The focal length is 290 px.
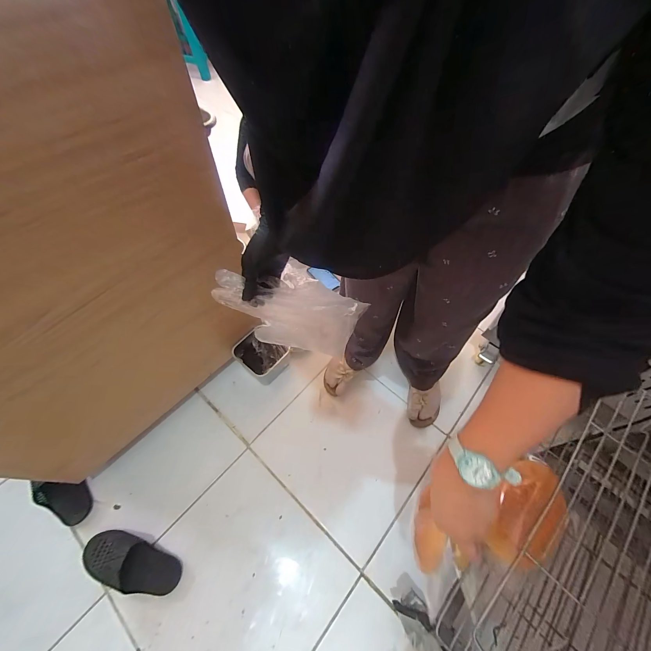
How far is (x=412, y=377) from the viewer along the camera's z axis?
34.14 inches

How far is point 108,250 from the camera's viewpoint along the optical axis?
433mm

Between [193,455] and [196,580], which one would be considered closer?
[196,580]

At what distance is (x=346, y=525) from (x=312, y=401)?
0.325m

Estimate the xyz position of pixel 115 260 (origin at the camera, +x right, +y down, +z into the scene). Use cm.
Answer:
(-33.0, -10.2, 45.2)

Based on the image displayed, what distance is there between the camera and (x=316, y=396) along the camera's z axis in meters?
0.887

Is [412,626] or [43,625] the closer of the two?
[412,626]

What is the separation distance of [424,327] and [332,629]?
68.7 centimetres

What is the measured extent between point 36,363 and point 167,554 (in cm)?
52.7

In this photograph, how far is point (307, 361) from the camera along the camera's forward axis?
94.2 centimetres

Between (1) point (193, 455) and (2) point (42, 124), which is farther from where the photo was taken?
(1) point (193, 455)

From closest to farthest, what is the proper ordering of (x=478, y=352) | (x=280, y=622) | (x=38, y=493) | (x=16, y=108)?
(x=16, y=108), (x=280, y=622), (x=38, y=493), (x=478, y=352)

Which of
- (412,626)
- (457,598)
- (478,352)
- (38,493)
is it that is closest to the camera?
(457,598)

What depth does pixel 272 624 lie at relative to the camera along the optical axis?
0.610m

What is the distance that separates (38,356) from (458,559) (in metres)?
0.717

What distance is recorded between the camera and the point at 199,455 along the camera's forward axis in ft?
2.675

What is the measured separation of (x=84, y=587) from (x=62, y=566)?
0.090 meters

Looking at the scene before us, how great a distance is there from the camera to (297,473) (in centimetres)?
77.5

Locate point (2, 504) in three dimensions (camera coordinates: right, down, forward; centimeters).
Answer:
(-82.4, 45.5, 73.2)

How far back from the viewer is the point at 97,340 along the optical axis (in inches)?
19.50

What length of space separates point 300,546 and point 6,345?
697 mm

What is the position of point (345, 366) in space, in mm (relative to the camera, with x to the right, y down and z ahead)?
(60, 125, 871)

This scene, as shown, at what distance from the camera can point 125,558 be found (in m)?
0.627
